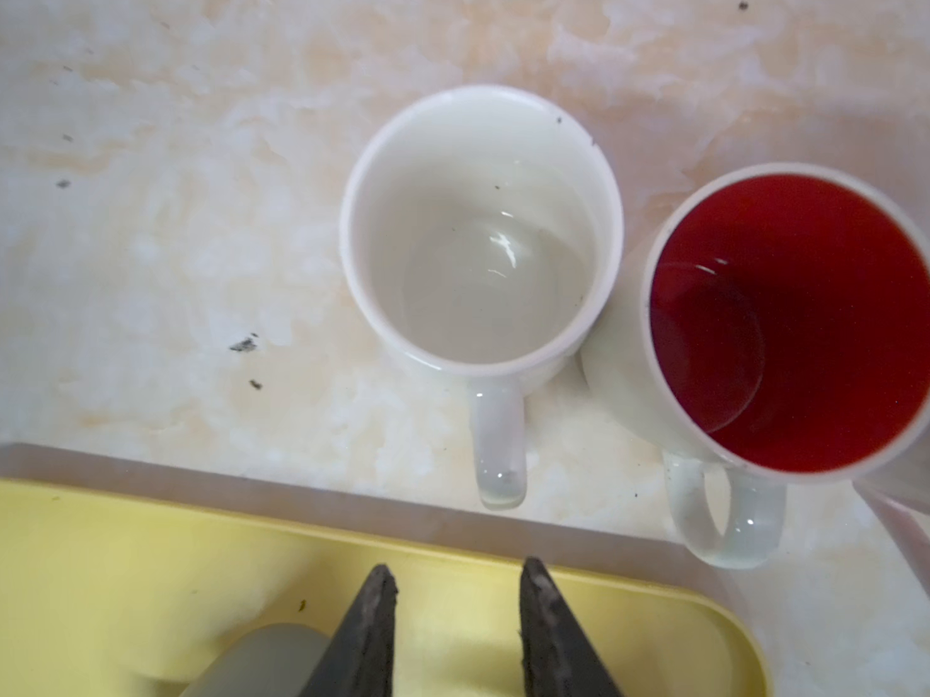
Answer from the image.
Which of the red-lined mug at (784, 323) or the grey mug at (246, 685) has the larger y coordinate if y increases upward in the image?

the red-lined mug

Which way should a wrist camera swing, left or right, to re-center its view from the white mug at (476, 245) to the grey mug at (246, 685)?

left

If I poke the left side of the white mug at (476, 245), as seen in the image, does it move closer to the grey mug at (246, 685)?

no

